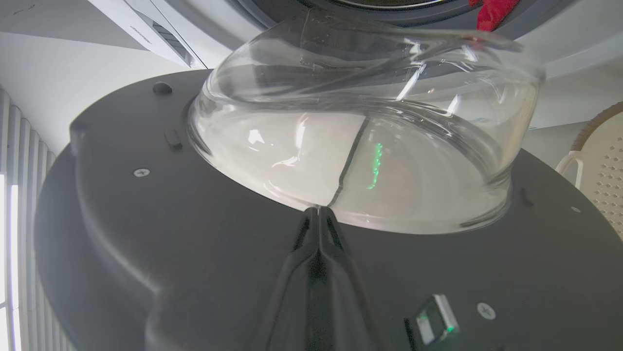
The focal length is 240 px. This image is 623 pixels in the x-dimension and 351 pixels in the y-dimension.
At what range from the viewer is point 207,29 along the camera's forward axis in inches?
11.39

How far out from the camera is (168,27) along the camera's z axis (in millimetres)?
293

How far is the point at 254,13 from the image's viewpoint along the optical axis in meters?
0.260

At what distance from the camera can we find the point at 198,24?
0.281 m

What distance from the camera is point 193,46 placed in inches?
13.26

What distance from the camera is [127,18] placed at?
0.285m

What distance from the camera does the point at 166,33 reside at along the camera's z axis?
0.312 metres

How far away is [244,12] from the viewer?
26.6 cm
